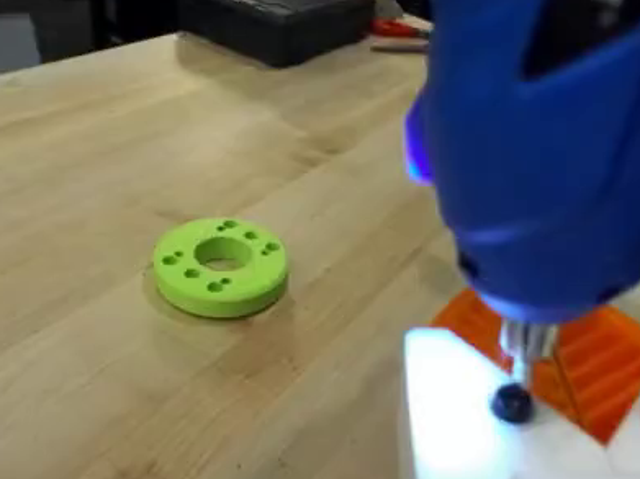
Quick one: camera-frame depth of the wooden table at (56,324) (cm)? ~36.7cm
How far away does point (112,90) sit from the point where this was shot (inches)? ~24.6in
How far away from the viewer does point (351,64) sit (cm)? ~78.5cm
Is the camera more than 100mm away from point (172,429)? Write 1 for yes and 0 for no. 1
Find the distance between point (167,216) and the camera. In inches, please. ~18.4in
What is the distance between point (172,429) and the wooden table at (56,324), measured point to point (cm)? ~10.5cm
